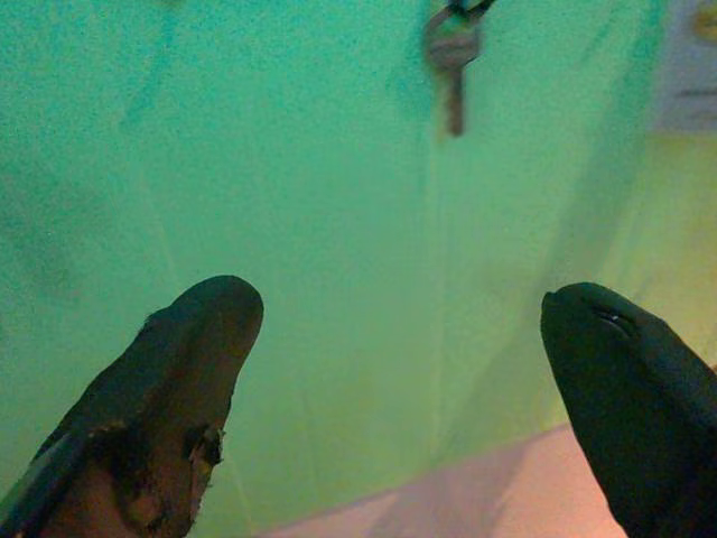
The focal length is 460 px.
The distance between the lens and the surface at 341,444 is 29.7 centimeters.
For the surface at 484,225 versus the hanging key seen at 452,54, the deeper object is the surface at 484,225.
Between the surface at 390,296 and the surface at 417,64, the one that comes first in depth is the surface at 417,64.
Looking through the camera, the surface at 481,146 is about 22.2 centimeters away.
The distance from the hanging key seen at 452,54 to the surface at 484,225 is 9.0 centimeters.
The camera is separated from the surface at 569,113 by 22.9 centimeters.
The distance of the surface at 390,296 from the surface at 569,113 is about 13.0 centimeters.
